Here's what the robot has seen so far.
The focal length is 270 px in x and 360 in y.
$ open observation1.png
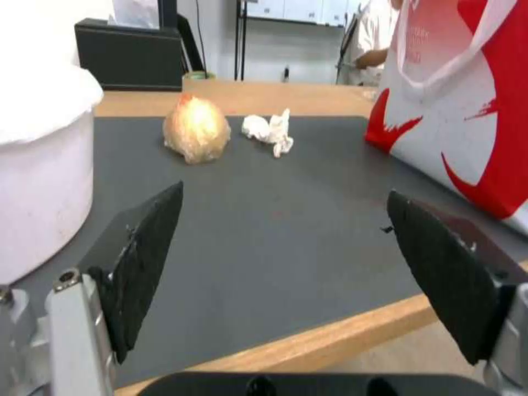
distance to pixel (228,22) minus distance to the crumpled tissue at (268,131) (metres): 2.40
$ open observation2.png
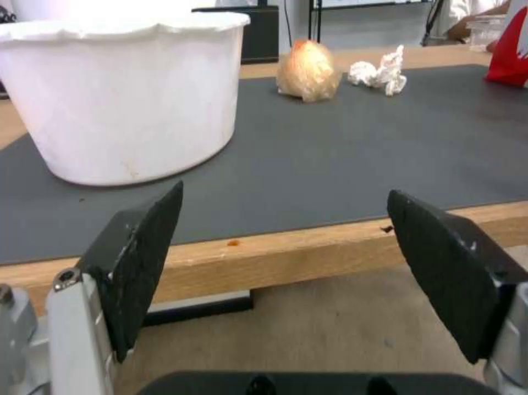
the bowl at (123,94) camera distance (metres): 0.18
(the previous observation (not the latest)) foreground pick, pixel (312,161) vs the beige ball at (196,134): beige ball at (196,134)
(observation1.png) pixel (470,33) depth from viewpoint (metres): 0.30
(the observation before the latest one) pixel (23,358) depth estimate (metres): 0.07
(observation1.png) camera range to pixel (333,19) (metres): 3.13
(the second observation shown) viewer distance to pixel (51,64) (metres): 0.17
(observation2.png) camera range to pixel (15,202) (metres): 0.21
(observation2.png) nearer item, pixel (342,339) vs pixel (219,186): pixel (219,186)
